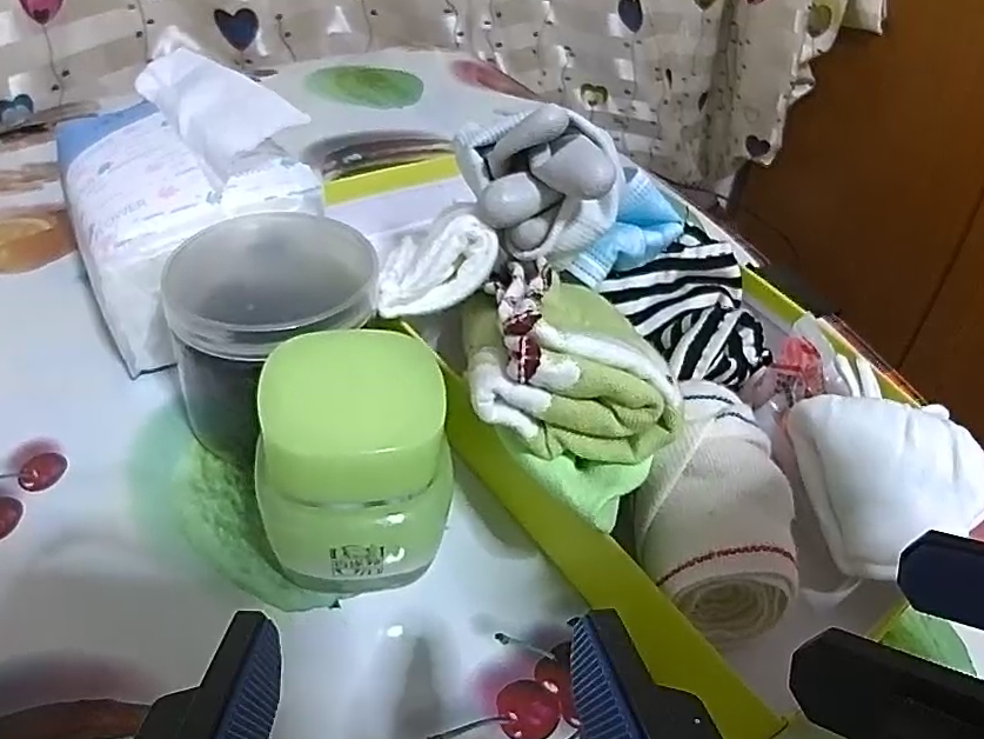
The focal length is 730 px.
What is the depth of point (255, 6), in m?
0.598
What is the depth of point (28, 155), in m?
0.413
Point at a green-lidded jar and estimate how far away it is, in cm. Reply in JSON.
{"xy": [354, 483], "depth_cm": 17.1}
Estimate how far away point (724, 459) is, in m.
0.186
